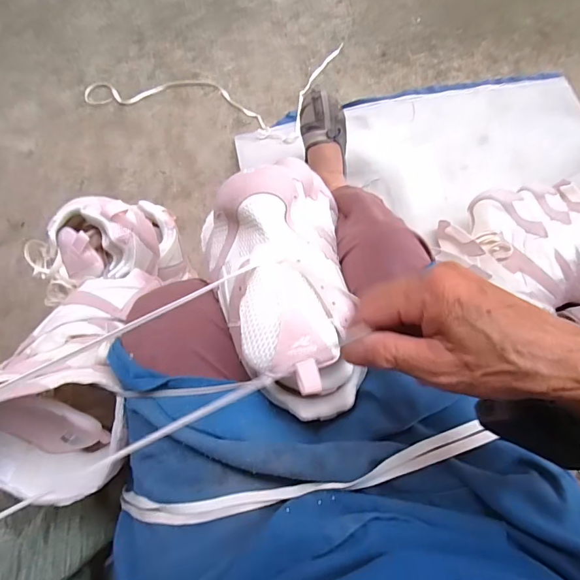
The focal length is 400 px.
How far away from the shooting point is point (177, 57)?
96.8 centimetres

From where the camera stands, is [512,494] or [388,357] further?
[512,494]

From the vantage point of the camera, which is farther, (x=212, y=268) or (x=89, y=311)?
(x=89, y=311)

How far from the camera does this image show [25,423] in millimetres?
409

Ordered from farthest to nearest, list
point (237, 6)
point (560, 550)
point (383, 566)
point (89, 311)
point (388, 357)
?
point (237, 6)
point (89, 311)
point (560, 550)
point (383, 566)
point (388, 357)

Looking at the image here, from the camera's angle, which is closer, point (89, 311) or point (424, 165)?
point (89, 311)

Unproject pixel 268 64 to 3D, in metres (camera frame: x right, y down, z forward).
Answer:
(-0.051, -0.543, 0.957)

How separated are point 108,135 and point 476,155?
82.3 centimetres

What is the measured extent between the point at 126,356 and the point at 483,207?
0.661 m

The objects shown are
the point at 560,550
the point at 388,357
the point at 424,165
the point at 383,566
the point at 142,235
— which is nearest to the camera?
the point at 388,357

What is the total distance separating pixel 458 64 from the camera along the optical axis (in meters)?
0.943

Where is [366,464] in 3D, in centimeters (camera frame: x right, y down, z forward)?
(6.4, 14.5, 33.1)

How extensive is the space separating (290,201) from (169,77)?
0.775m

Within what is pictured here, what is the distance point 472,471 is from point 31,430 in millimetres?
425

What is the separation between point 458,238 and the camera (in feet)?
2.337

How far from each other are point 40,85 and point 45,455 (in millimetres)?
902

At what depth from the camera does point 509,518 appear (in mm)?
304

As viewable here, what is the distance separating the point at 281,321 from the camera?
32.3 cm

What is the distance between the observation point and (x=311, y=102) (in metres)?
0.705

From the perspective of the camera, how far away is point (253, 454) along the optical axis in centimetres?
32.9

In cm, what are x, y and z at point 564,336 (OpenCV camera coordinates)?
(13.3, 2.3, 19.2)

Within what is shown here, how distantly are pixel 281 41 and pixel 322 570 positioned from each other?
1.072 m

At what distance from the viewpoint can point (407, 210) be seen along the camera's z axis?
806 millimetres
